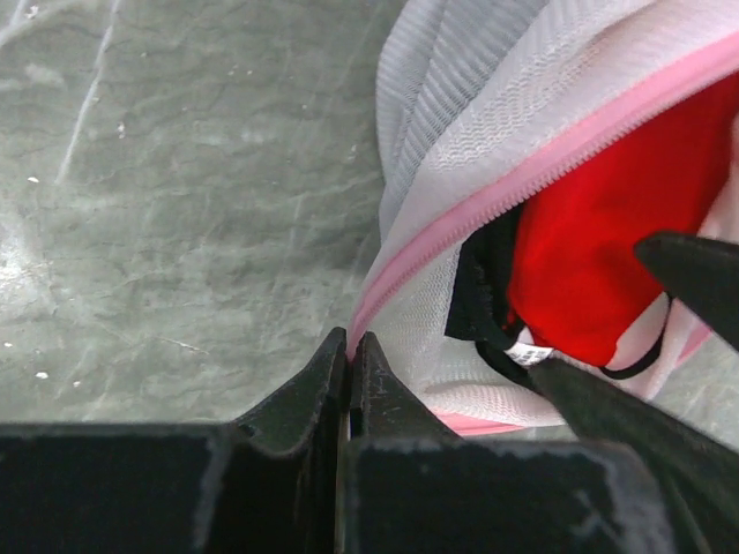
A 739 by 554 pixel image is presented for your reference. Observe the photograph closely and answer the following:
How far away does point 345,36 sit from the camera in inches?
6.55

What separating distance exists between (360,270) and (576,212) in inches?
3.36

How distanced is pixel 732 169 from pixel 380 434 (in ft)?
0.522

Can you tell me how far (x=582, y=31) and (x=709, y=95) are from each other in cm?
8.3

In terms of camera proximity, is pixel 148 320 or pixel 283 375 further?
pixel 283 375

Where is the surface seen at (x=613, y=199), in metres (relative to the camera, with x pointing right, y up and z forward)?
(0.078, 0.025, 0.156)

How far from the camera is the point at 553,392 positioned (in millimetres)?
122

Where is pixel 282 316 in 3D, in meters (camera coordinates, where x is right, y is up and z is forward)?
(-0.034, -0.016, 0.197)

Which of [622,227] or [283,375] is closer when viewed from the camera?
[622,227]

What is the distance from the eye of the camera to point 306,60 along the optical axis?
16.5cm

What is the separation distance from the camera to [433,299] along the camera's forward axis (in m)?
0.138

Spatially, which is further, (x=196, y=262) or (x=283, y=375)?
(x=283, y=375)

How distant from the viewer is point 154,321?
0.180m

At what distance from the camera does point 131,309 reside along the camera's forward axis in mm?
175

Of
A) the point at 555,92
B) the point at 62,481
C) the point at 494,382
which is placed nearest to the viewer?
the point at 62,481

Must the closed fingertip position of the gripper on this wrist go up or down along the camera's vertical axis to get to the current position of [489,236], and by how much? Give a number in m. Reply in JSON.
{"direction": "up", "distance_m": 0.031}

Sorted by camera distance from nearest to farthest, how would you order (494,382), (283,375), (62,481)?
(62,481), (494,382), (283,375)

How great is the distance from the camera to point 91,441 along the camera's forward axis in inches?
1.33

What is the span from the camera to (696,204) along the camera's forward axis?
0.167 meters

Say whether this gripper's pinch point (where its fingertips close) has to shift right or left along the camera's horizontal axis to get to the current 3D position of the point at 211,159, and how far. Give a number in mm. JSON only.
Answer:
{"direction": "left", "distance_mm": 48}

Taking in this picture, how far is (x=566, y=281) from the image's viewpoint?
0.538ft

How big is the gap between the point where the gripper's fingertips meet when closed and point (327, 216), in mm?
58

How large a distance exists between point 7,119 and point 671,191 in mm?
204

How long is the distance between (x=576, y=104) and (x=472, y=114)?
2.2 centimetres

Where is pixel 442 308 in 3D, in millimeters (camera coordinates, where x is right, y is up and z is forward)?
(21, -9, 145)

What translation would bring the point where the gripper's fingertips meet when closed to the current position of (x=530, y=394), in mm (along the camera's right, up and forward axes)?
(61, -23, 25)

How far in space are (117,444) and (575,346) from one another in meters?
0.172
